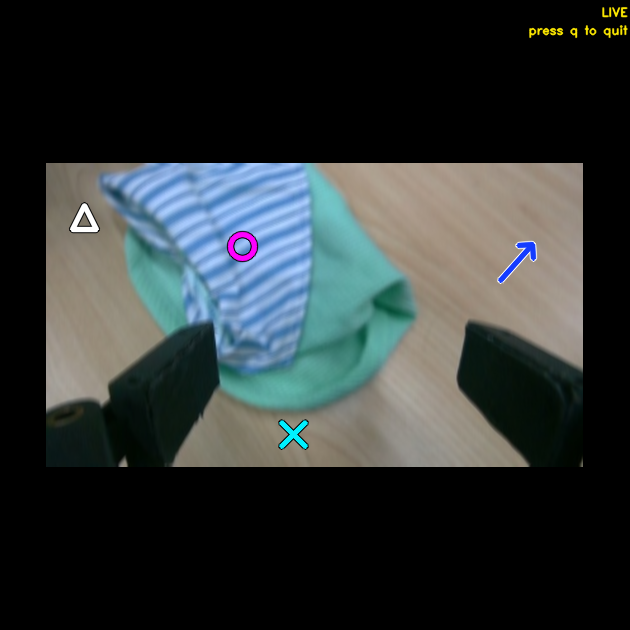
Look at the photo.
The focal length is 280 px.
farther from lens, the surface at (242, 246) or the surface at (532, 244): the surface at (532, 244)
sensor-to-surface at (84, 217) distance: 18 centimetres
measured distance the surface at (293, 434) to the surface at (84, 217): 19 centimetres
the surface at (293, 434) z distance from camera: 14 centimetres
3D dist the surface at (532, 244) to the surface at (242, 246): 20 centimetres
